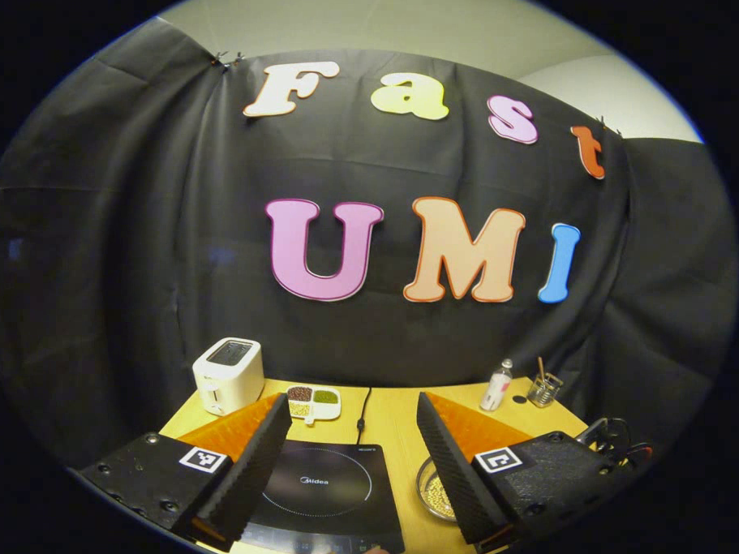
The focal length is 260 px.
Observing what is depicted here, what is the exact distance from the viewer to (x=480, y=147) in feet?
1.943

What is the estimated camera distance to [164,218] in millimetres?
560

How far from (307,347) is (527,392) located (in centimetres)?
72.9

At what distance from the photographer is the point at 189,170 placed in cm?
57.4

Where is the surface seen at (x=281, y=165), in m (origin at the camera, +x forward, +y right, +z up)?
(0.593, -0.224, 0.332)

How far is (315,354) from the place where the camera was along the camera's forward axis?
2.217 feet

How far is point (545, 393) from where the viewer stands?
556mm

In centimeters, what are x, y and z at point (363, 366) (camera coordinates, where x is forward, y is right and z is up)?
(69.1, -1.6, -28.5)

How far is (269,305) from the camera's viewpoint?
0.649 meters

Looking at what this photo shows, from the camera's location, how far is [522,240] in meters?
0.650

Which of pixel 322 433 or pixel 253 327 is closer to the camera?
pixel 322 433

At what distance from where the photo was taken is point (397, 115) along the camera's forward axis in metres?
0.577

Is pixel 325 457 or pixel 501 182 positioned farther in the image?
pixel 501 182

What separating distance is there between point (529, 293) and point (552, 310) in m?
0.152

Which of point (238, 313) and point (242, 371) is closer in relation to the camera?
point (242, 371)

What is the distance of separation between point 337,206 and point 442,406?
0.571 m

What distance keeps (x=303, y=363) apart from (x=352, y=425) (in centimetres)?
25.0
